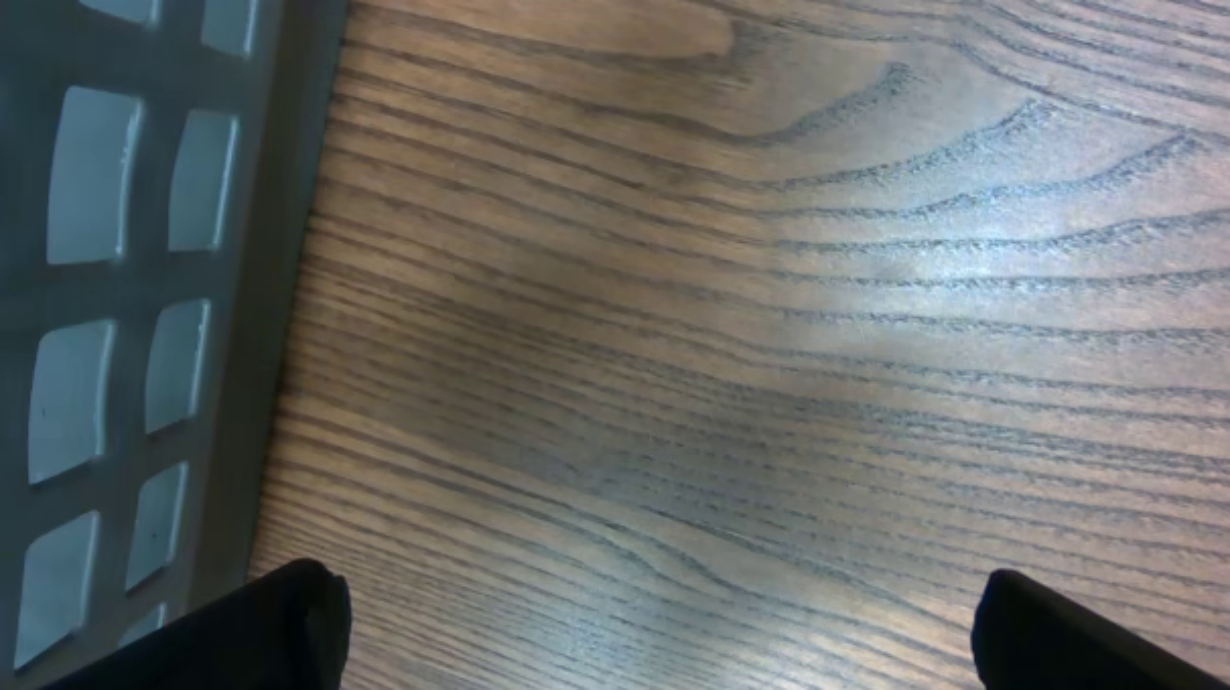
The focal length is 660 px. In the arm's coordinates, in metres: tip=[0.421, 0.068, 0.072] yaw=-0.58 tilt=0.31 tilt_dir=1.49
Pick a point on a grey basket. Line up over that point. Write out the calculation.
Grey basket: at (165, 92)
Going straight down, the gripper lands at: (696, 444)
Error right in the image ≈ -0.083 m
Error up in the image ≈ 0.074 m
Image right, in the arm's axes = (cos(yaw), sin(yaw)) = (cos(-0.58), sin(-0.58)) = (0.836, -0.548)
Image up, in the arm's axes = (-sin(yaw), cos(yaw)) = (0.548, 0.836)
Move = error right × image right + error up × image up = -0.083 × (0.836, -0.548) + 0.074 × (0.548, 0.836) = (-0.029, 0.107) m
Target = tip + move = (0.421, 0.068) + (-0.029, 0.107) = (0.392, 0.175) m
Distance to move = √((-0.029)² + 0.107²) = 0.111 m
Lined up before the move (within 0.02 m)? 0.111 ≥ 0.02, so no
